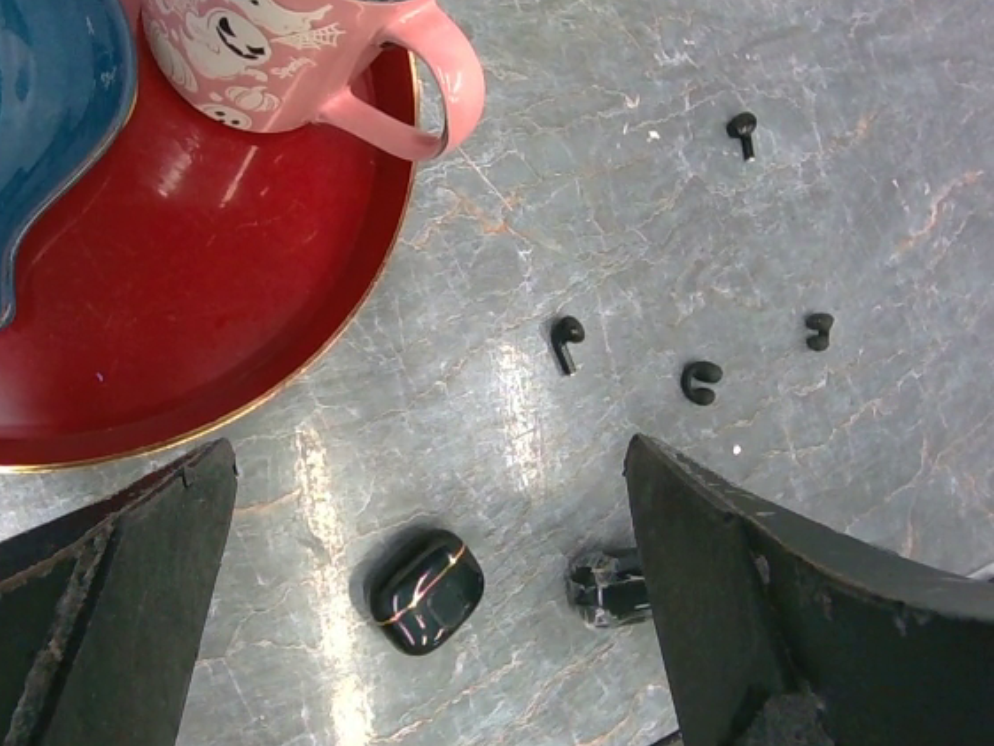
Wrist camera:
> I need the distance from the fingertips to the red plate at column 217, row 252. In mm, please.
178
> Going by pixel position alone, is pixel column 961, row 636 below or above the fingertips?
Below.
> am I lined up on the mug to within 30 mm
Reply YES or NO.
NO.
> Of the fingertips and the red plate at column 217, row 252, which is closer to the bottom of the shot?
The fingertips.
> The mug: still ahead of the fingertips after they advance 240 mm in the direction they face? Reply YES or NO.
NO.
